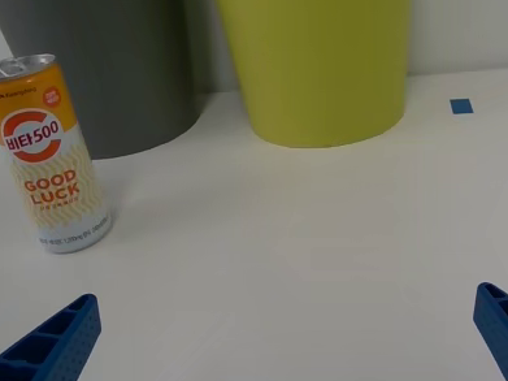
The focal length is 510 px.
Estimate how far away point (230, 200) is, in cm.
40.6
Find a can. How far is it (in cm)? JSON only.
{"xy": [33, 109], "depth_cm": 31.9}
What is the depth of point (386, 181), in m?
0.401
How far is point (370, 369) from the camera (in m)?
0.247
